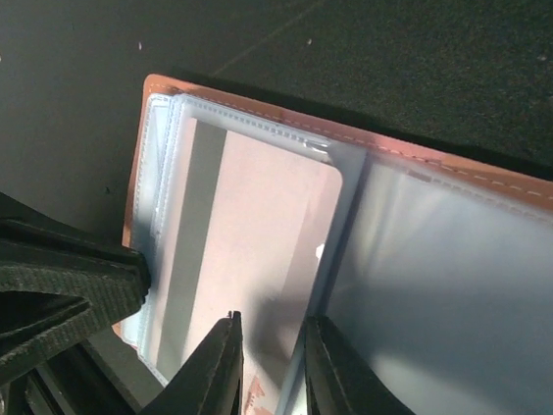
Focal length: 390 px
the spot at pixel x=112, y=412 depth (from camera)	180 mm
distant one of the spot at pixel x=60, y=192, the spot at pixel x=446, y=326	The spot at pixel x=60, y=192
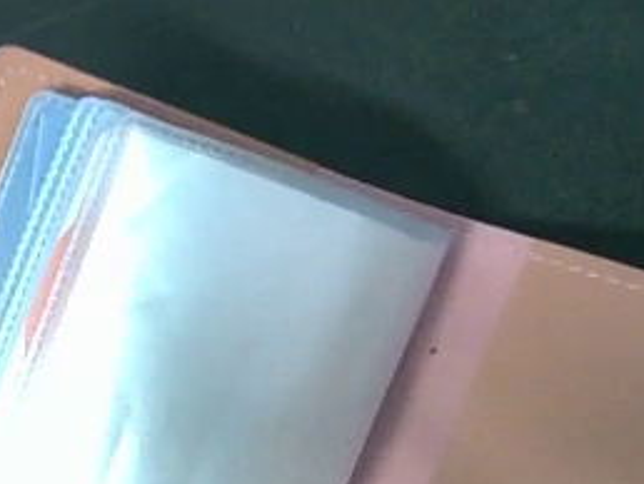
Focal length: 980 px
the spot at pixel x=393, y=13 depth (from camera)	180 mm
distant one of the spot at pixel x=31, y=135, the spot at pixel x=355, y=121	The spot at pixel x=355, y=121
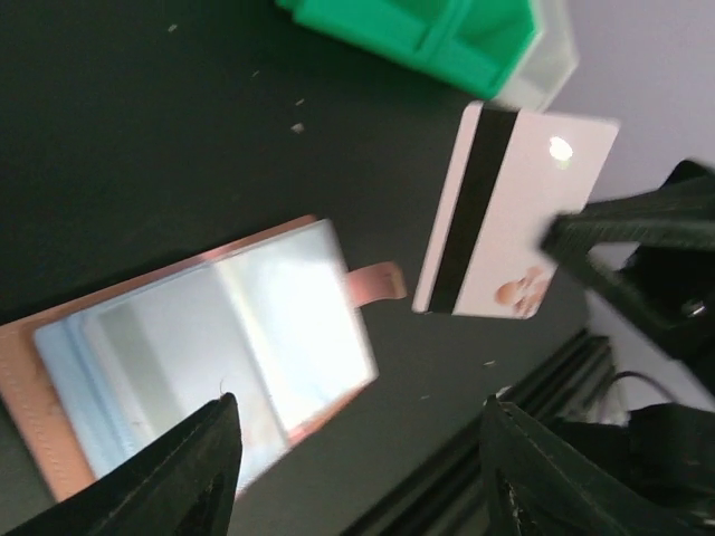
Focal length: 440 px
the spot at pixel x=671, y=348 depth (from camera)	175 mm
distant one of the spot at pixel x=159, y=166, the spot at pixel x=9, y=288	The spot at pixel x=159, y=166
